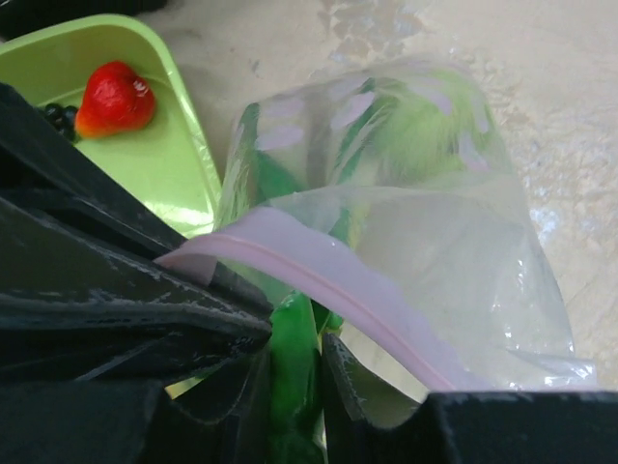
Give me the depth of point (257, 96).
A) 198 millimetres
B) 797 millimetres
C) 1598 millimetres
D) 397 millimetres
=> D)
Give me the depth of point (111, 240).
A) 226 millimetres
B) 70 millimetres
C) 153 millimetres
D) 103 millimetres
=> B)
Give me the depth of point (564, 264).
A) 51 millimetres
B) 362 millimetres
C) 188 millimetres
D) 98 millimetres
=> B)
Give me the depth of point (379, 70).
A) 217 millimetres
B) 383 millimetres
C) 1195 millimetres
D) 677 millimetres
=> B)
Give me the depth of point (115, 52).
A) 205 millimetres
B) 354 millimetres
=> B)
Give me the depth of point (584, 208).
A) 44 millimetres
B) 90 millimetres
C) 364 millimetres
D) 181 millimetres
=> C)
